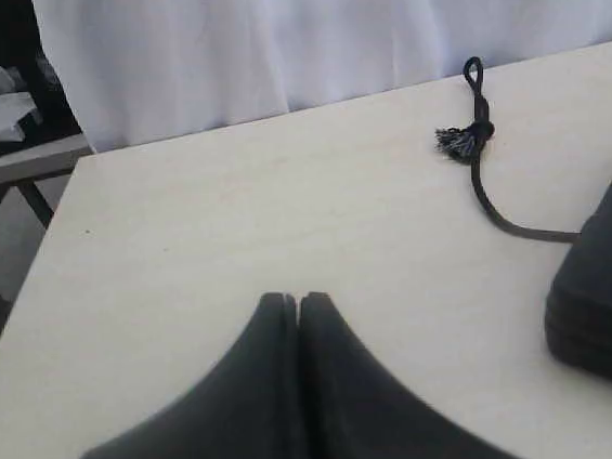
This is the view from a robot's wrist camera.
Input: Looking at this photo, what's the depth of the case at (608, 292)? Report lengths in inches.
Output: approx. 11.1 in
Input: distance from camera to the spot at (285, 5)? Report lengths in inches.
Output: approx. 23.8 in
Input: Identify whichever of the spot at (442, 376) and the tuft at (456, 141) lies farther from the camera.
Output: the tuft at (456, 141)
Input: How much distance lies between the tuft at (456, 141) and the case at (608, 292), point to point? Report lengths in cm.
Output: approx. 28.1 cm
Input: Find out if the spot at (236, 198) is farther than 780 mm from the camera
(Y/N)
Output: N
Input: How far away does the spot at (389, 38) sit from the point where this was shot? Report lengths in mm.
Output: approx. 640 mm
